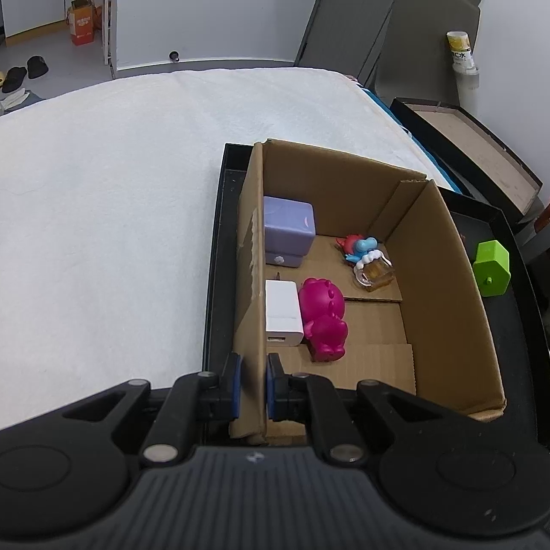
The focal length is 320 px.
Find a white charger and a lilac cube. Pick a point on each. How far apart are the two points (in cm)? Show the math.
White charger: pixel (282, 311), depth ≈ 22.6 cm
Lilac cube: pixel (289, 230), depth ≈ 23.7 cm
Offset in the image plane ≈ 6.0 cm
Depth offset = 23.7 - 22.6 = 1.1 cm
Distance = √(offset in the image plane² + depth offset²) = √(6.0² + 1.1²) = 6.1 cm
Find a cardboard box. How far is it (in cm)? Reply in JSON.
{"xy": [449, 273], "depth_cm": 21.1}
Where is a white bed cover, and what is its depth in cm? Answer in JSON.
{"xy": [65, 235], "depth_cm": 25.8}
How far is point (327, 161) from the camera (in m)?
0.229
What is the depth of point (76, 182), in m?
0.289
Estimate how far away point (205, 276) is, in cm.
26.6
